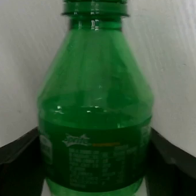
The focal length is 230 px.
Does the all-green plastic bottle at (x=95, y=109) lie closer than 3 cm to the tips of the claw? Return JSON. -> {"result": false}
